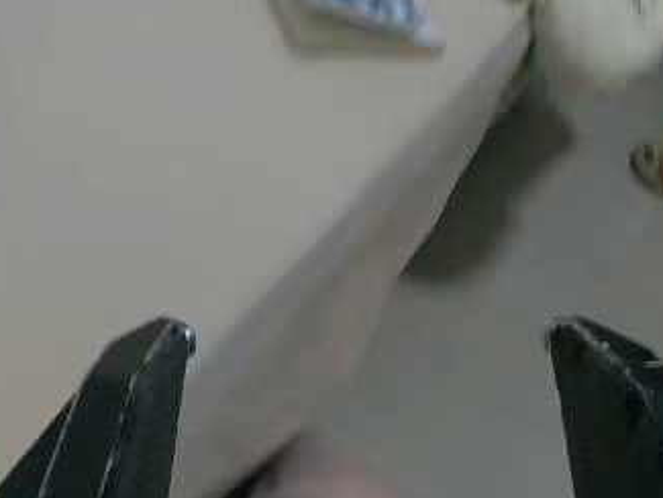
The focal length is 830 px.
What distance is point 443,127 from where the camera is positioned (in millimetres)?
730

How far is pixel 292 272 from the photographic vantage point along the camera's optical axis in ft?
1.805

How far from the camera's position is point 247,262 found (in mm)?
534

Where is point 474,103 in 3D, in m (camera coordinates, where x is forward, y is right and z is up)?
(0.780, 0.133, 0.137)

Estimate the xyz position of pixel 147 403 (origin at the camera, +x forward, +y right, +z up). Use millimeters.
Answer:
(93, -20, -17)

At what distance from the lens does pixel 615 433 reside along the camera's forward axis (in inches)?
3.79

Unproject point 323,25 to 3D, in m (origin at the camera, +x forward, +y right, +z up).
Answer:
(0.732, -0.007, 0.198)

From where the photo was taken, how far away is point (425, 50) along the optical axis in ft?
2.476

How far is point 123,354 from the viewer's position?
9.8cm

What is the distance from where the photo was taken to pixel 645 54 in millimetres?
894

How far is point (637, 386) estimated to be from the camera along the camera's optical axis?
0.300ft

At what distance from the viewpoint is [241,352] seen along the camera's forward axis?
521 millimetres

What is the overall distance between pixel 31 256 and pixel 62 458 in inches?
16.54
